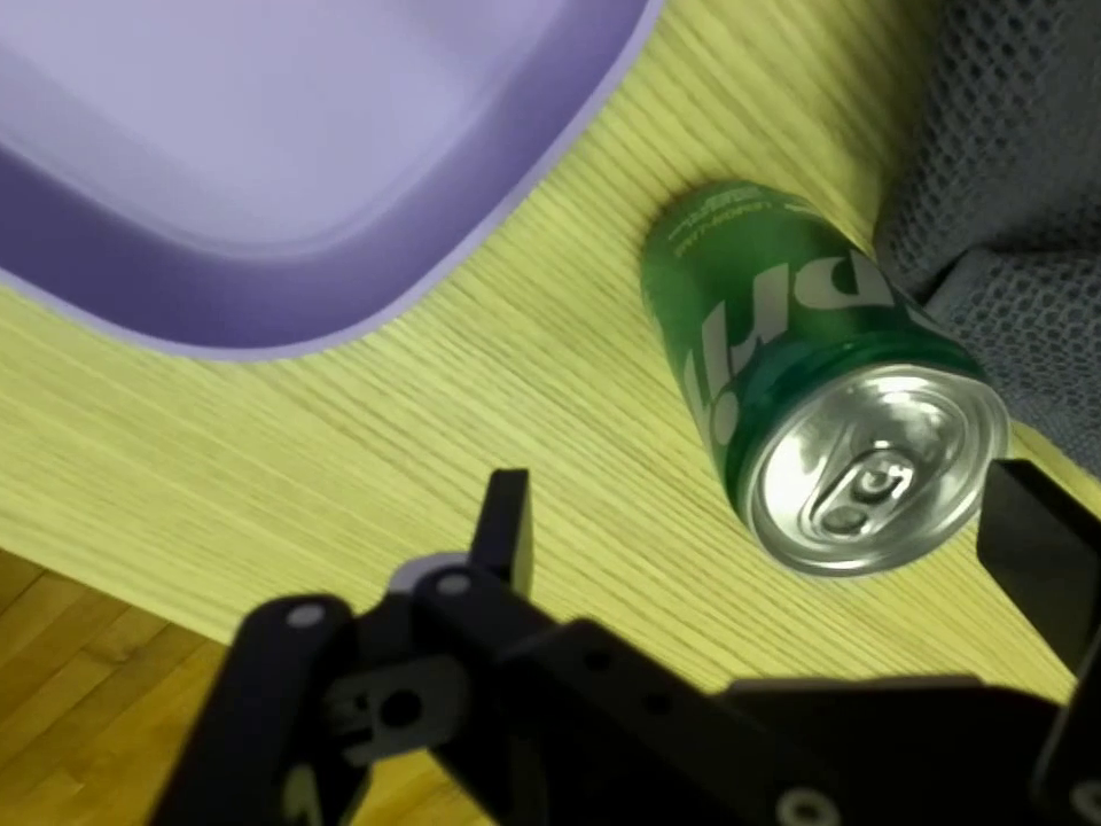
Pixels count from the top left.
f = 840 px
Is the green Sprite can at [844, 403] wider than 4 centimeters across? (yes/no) Yes.
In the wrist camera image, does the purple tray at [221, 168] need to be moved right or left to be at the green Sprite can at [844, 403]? right
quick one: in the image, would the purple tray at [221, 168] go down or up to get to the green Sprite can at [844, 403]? down
